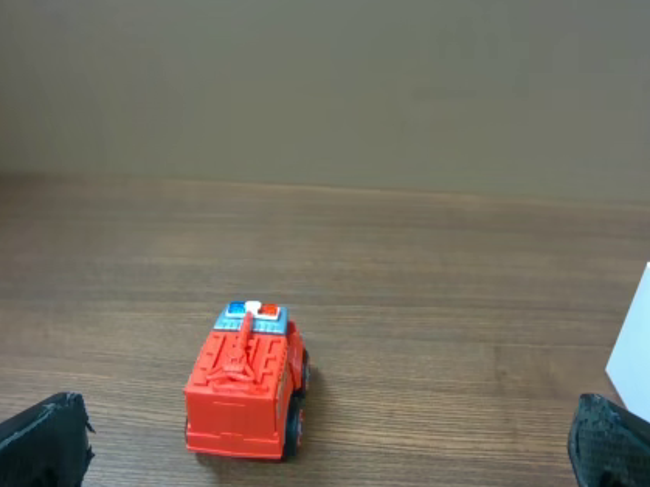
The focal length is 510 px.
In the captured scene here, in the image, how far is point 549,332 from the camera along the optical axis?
1.272 feet

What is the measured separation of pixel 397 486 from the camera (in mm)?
273

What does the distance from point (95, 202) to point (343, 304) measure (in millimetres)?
337

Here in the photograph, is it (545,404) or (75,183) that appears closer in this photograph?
(545,404)

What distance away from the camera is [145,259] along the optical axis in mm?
473

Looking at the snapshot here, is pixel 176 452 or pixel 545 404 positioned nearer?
pixel 176 452

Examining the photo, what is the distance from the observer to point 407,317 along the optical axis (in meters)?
0.403

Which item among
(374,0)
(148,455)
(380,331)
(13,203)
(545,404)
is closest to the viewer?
(148,455)

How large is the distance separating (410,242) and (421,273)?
0.056 metres

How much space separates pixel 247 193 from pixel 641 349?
43.6 cm

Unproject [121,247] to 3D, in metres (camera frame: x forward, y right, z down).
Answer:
(0.492, -0.198, 0.004)

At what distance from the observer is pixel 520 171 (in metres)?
0.596

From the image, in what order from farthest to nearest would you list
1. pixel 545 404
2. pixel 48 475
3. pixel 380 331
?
pixel 380 331, pixel 545 404, pixel 48 475

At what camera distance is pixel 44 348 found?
0.364 m

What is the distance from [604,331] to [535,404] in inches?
4.37

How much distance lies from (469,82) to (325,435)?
415mm

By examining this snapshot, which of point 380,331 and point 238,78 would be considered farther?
point 238,78

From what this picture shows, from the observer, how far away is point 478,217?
0.558 m

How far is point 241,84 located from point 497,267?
34.6 cm

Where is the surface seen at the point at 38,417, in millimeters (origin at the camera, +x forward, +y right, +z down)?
(82, -46, 28)

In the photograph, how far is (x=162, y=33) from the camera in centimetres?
55.7

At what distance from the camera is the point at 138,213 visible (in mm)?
557

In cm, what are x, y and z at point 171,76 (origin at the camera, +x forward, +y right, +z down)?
(57.9, -17.7, -19.2)
